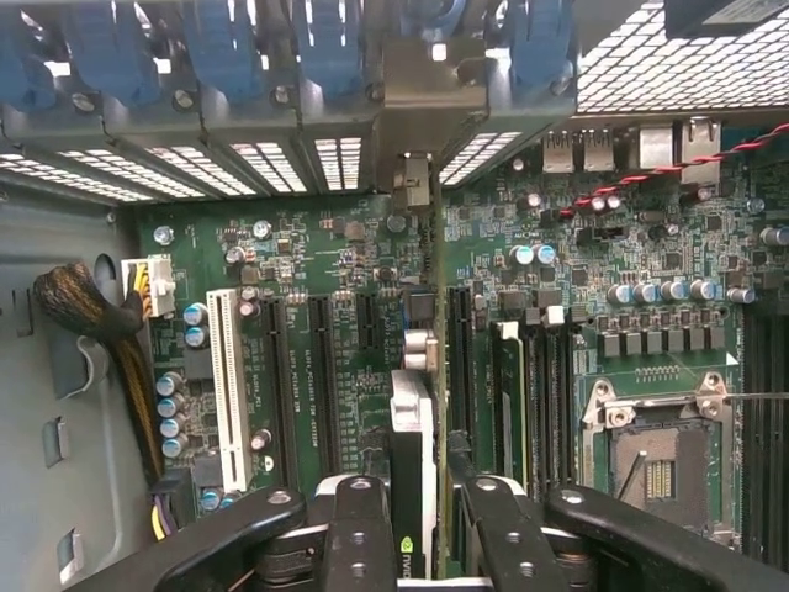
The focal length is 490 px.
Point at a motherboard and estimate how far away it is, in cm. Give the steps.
Position in the image: (596, 323)
Opposite edges: (172, 317), (743, 354)
Apparent size = sqrt((743 - 172)^2 + (354 - 317)^2) = 572 px
Physical size ≈ 26.8 cm
Depth = focal length * physical size / apparent size = 490 * 26.8 / 572 = 23.0 cm
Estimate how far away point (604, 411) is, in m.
0.228
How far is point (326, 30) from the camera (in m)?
0.090
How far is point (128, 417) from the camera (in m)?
0.203
